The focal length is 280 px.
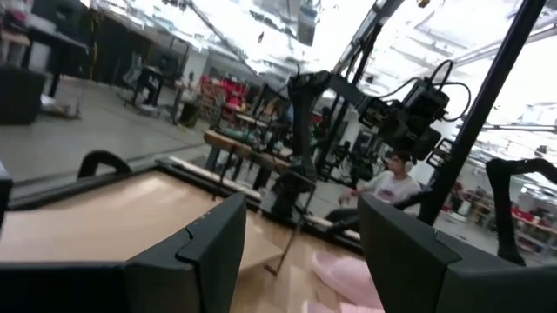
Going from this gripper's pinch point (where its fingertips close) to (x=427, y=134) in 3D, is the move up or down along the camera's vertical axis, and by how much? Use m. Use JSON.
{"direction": "up", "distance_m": 0.063}

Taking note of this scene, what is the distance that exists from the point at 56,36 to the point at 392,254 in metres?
4.163

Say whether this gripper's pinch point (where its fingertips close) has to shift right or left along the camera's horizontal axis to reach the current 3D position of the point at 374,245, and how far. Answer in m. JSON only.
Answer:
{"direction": "right", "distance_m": 0.019}

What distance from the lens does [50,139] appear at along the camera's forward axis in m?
2.670

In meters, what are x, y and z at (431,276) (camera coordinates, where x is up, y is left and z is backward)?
(-0.026, -0.033, -0.061)

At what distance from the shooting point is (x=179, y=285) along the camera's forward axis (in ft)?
0.170

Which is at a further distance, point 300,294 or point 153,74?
point 153,74

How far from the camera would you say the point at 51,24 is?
9.921 ft

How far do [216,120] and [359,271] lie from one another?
4.554m

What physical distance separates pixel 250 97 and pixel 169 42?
5.286 feet

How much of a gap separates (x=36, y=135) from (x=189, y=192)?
2829mm

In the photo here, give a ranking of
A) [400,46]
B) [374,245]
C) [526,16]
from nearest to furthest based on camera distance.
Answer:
1. [374,245]
2. [526,16]
3. [400,46]

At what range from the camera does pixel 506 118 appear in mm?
3735

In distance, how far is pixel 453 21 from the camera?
3307 mm

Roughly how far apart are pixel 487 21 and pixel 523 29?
10.656 ft

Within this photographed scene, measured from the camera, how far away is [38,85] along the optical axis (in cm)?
269.1

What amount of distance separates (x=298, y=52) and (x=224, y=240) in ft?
16.068

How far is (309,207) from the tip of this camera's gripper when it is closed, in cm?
70.0

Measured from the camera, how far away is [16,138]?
241.3 cm

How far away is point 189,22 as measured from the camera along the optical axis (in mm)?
4622

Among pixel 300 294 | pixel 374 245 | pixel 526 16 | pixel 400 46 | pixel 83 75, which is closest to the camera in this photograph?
pixel 374 245

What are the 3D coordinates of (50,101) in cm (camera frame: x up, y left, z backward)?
(67.7, 270.1, -328.0)

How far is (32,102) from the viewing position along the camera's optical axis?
2.697 m

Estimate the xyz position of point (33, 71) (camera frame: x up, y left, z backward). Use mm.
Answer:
(815, 2310, -2608)

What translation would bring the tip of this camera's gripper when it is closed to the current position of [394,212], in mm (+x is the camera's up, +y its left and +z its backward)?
(3, -25, 24)

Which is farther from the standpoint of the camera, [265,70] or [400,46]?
[265,70]
